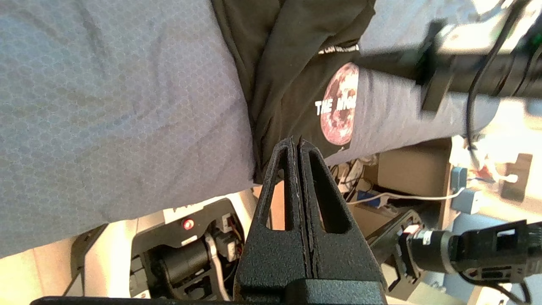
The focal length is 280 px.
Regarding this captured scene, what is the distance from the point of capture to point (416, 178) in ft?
4.449

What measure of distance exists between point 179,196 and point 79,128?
0.127 metres

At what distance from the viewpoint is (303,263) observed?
75 mm

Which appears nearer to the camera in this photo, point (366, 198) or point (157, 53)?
point (157, 53)

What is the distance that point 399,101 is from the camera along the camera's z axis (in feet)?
1.899

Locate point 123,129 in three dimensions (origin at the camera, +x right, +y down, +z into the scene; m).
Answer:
(-0.130, -0.025, 0.243)

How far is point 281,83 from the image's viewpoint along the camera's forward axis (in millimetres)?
319

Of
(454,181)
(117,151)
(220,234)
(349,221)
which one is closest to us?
(349,221)

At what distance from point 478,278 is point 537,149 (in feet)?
3.862

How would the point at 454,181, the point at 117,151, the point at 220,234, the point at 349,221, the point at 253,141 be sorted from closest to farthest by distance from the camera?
the point at 349,221 < the point at 117,151 < the point at 253,141 < the point at 220,234 < the point at 454,181

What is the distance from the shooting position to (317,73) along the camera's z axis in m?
0.361

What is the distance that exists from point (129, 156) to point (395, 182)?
4.779 ft

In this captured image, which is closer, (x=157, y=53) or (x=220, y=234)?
(x=157, y=53)

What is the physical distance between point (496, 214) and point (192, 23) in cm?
168.7

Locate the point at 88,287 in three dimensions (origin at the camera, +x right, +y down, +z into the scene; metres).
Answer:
(-0.369, 0.264, 0.557)

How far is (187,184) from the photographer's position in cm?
31.3

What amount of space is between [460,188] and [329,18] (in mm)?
1235

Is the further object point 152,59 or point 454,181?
point 454,181

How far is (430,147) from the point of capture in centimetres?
127.8

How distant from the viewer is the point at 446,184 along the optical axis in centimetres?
123.0

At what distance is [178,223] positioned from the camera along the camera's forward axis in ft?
2.144

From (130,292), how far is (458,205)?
4.437ft

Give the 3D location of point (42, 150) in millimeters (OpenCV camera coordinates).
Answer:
(-177, -6, 214)
